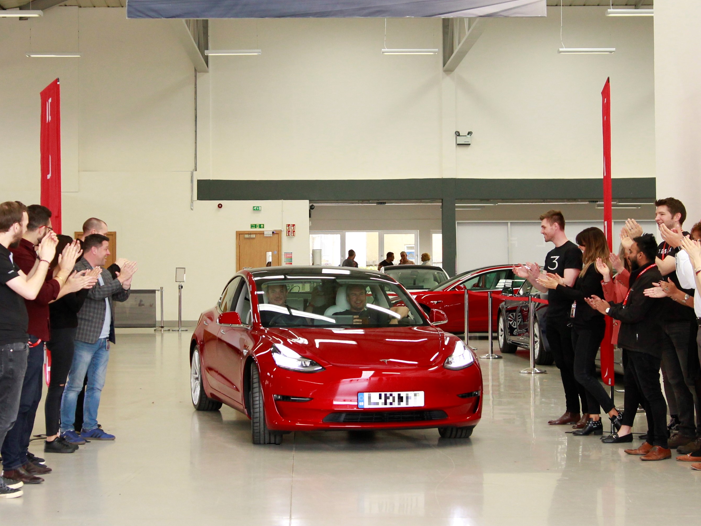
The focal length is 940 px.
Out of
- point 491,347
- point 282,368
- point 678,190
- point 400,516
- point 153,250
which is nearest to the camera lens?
point 400,516

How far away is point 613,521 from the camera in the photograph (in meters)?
4.81

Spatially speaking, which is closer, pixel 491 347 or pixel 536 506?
pixel 536 506

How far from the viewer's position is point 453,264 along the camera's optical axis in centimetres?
2124

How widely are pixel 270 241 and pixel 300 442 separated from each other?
13.8m

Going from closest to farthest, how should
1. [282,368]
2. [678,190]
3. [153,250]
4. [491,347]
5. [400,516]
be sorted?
[400,516]
[282,368]
[678,190]
[491,347]
[153,250]

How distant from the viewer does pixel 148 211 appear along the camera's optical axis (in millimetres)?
20491

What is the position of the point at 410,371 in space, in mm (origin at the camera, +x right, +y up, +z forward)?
(400, -724, 6343)

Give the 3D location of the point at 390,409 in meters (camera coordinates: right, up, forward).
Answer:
(0.26, -0.97, 6.32)

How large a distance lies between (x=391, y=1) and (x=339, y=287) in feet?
7.54

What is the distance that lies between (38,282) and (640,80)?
18531 mm

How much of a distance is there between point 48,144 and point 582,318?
5834mm

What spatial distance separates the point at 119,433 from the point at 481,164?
14946 mm

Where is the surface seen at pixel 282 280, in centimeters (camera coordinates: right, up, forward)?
(-54, -14, 742)

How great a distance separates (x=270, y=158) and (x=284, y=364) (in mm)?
14752

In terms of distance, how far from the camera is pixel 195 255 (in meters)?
20.4

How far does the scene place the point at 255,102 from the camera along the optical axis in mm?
20734

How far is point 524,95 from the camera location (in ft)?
69.4

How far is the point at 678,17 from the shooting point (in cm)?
763

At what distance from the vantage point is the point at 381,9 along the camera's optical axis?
7358 mm

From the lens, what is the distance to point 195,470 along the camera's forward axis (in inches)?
235

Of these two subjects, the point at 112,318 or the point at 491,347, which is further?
the point at 491,347

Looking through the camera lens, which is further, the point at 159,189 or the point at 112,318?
the point at 159,189
